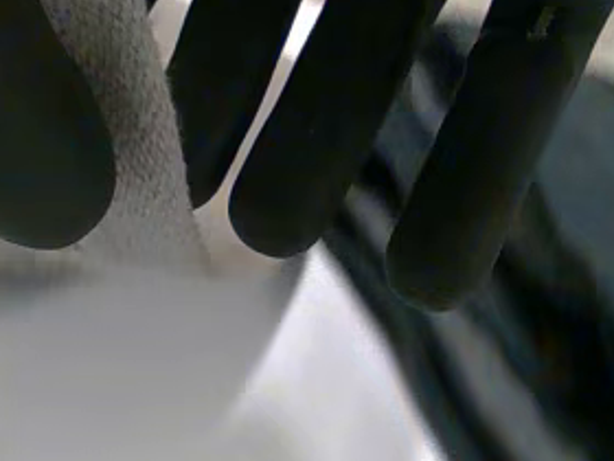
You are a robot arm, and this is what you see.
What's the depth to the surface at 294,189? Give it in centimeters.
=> About 12.9 cm.
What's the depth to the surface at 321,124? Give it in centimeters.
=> About 13.1 cm.
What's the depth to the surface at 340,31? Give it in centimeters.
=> About 13.3 cm.
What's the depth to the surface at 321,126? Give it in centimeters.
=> About 13.0 cm.
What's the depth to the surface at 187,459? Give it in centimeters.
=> About 17.8 cm.
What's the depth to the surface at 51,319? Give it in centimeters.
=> About 19.2 cm.
